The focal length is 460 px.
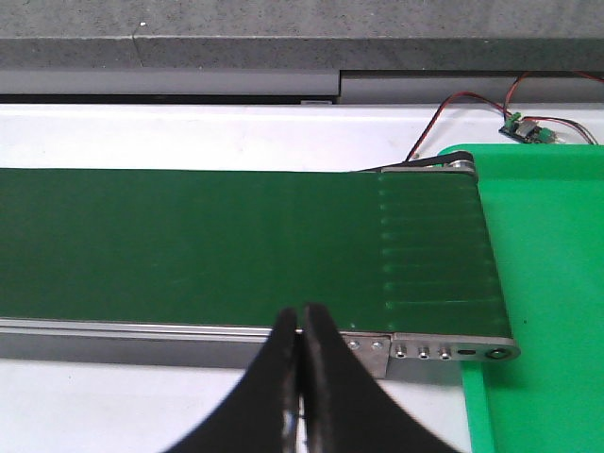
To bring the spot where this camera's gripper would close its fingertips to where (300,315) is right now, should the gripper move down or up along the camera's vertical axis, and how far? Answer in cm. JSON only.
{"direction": "down", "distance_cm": 2.9}

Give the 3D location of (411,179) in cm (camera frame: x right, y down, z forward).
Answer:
(9.4, -3.0, 38.9)

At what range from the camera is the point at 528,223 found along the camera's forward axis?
433mm

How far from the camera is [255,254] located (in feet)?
1.144

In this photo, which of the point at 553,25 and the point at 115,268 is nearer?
the point at 115,268

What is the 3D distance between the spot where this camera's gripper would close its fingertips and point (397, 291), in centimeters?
21.7

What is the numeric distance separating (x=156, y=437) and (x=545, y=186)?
41.2cm

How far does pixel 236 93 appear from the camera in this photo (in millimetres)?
578

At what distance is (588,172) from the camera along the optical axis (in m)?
0.458

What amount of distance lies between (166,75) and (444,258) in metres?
0.399

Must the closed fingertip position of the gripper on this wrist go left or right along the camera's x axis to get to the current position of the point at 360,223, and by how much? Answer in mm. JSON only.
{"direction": "right", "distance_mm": 45}

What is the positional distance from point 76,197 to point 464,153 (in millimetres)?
332

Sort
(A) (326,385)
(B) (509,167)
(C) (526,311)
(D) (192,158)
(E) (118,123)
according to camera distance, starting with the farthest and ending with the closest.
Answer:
(E) (118,123) > (D) (192,158) > (B) (509,167) > (C) (526,311) > (A) (326,385)

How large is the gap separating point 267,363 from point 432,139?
0.475m

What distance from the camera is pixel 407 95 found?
0.560m

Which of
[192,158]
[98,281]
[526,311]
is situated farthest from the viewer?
[192,158]

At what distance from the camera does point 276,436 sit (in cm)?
6.3

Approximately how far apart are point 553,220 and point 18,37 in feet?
1.946

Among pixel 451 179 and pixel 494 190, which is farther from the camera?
pixel 494 190

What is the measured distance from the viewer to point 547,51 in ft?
1.582

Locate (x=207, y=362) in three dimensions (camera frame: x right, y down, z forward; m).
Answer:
(-0.071, 0.113, 0.359)

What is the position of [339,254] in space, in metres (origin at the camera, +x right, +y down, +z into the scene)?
(0.030, 0.029, 0.345)

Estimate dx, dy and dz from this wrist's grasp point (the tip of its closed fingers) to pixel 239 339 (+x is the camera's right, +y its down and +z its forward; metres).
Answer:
(-0.044, 0.052, 0.200)

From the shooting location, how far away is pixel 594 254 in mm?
408

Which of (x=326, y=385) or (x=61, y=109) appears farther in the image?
(x=61, y=109)

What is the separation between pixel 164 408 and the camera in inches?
13.66
